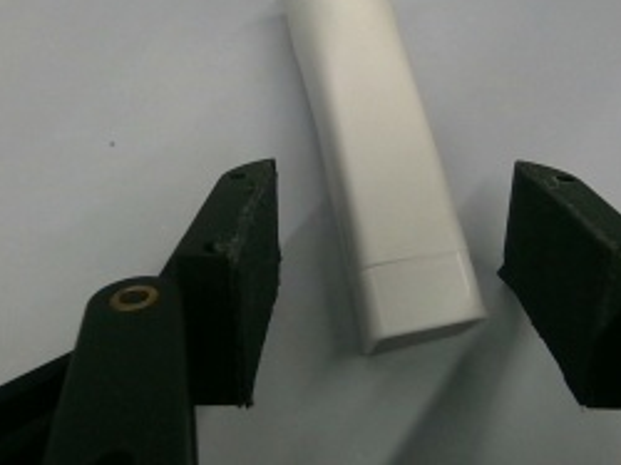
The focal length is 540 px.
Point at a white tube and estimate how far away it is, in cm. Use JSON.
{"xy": [411, 274], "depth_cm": 9.4}
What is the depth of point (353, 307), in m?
0.11
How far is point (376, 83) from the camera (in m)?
0.11
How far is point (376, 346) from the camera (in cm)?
9.6
